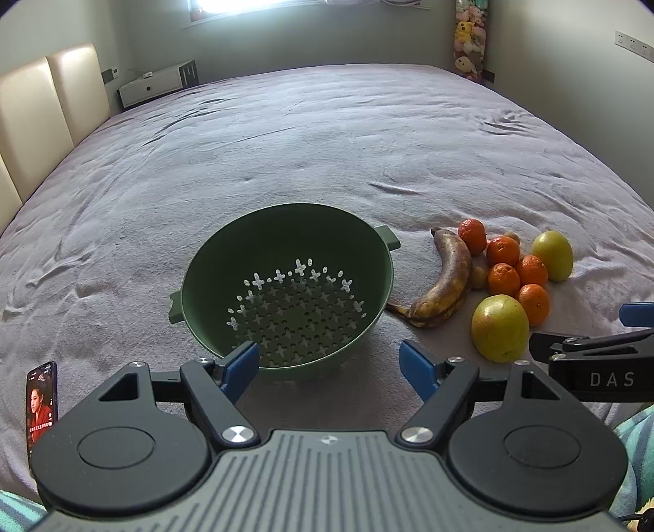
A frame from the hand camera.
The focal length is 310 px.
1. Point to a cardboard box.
I can't answer that: there isn't a cardboard box in the photo.
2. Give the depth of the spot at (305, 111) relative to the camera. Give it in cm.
Roughly 79 cm.
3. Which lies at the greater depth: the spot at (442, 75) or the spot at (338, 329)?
The spot at (442, 75).
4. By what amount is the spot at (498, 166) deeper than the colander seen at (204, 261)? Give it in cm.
Roughly 23 cm.
